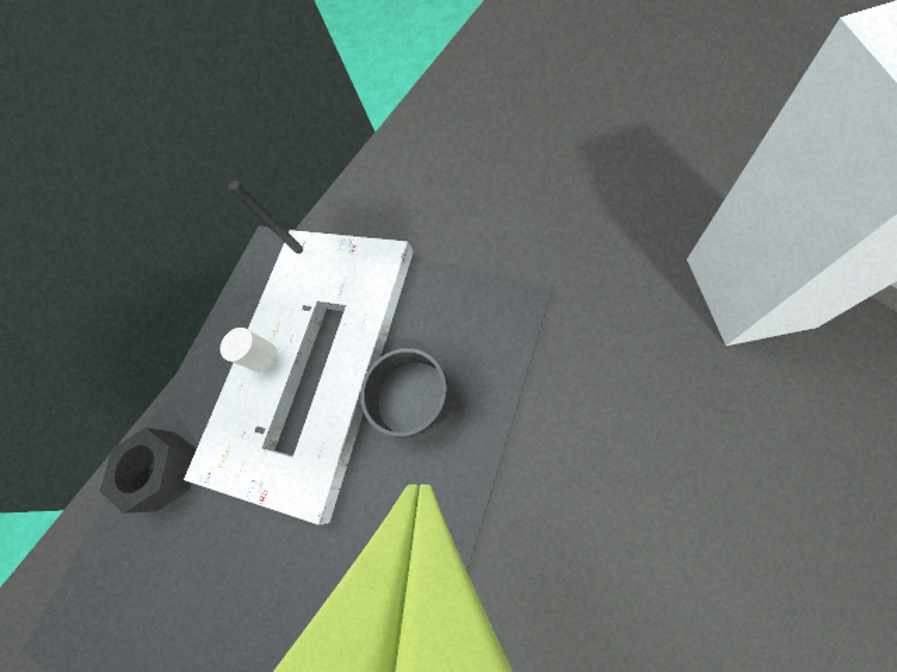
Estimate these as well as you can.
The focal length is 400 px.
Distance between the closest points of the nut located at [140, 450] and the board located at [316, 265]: 0.005 m
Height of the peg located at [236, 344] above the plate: 0.022 m
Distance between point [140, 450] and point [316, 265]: 0.145 m
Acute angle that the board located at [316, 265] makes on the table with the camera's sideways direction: 76 deg
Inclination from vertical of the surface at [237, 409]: 90 deg
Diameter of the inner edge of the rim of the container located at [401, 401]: 0.041 m
